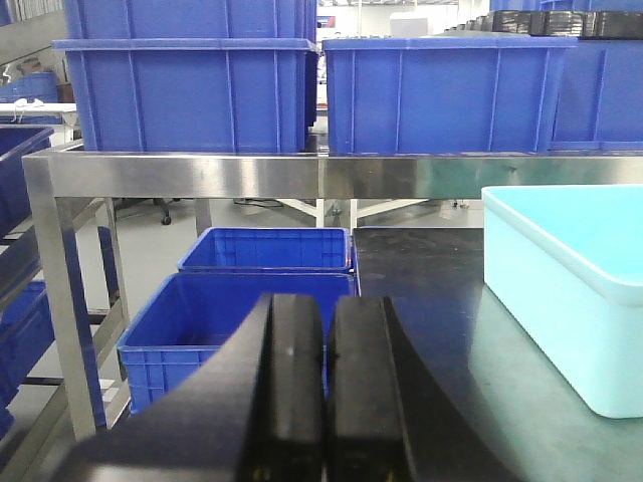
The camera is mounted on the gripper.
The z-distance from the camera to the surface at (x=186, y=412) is 70 millimetres.
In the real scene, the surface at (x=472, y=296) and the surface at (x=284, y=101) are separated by 374 millimetres, point to point.
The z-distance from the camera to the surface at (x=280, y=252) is 1423 millimetres.
